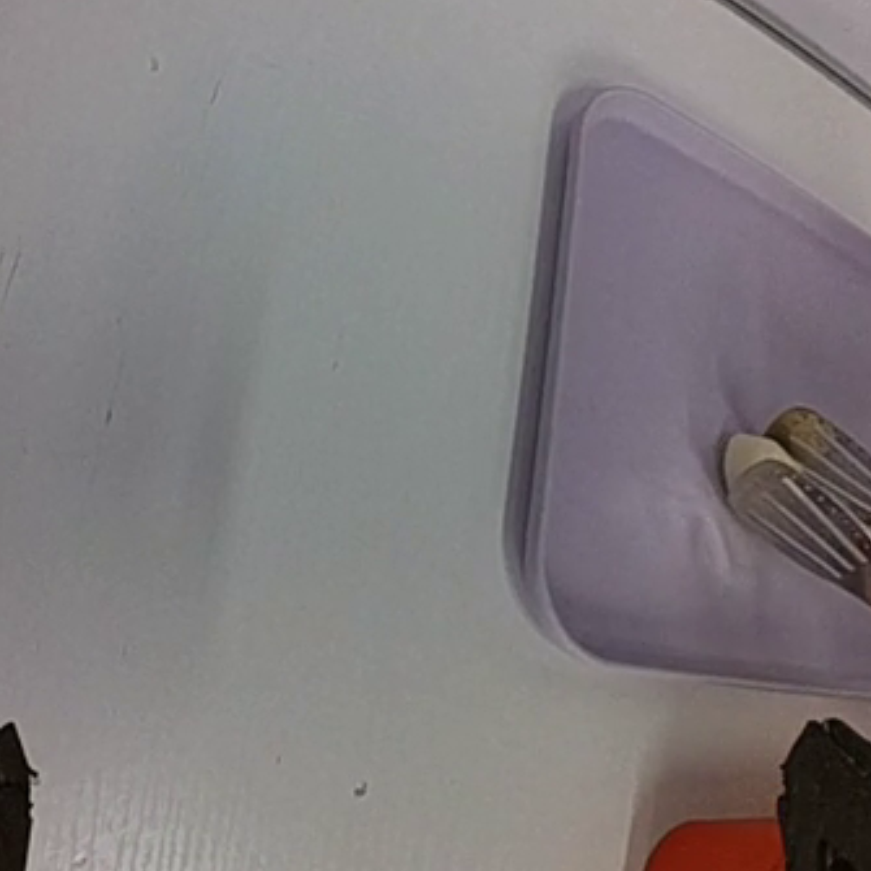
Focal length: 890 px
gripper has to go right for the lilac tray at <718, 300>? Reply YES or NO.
YES
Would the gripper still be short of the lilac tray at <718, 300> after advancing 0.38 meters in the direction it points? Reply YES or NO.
NO
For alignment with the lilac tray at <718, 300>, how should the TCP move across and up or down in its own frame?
0.125 meters to the right, then 0.045 meters down
